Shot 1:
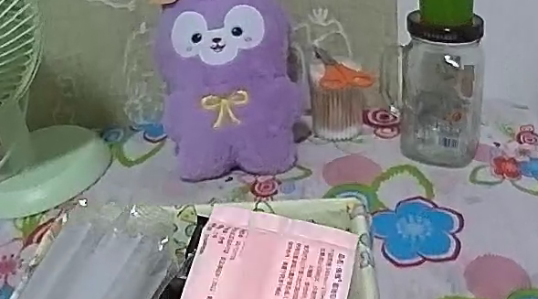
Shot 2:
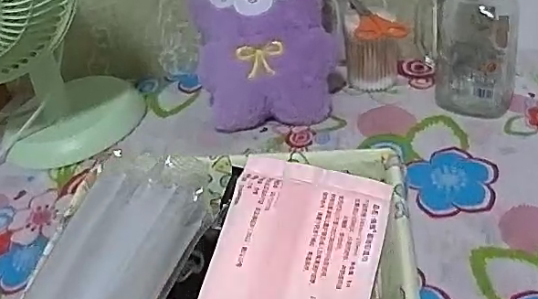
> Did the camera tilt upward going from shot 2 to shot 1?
Yes.
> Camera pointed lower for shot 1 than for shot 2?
No.
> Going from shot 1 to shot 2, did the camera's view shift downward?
Yes.
